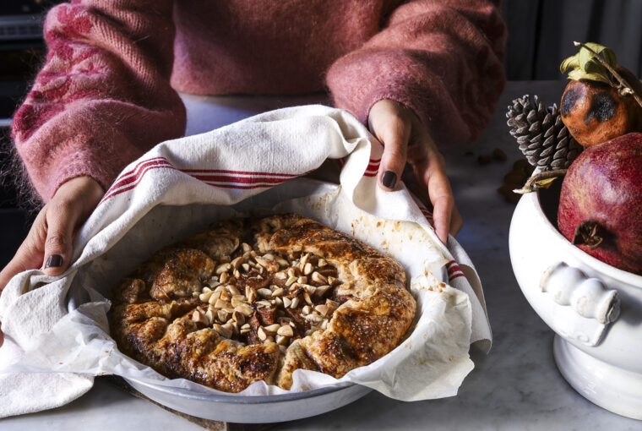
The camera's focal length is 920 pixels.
Prompt: Give me the depth of the dried leaf at (587, 76). (Unit: millimeters) No need to be exact.
Response: Roughly 755 millimeters

Prompt: Estimate how far from the lens the twig at (539, 178) is. (Unit: millimeters) No need to be exact.
Response: Roughly 797 millimeters

Prompt: Kindly provide the distance between the round baking dish at (253, 403) and the twig at (539, 178). (Unit: millimeters) No need to be exact.
Response: Roughly 311 millimeters

Prompt: camera to the golden pastry crust distance pls
(Unit: millimeters) No need to be exact.
Response: Roughly 880 millimeters

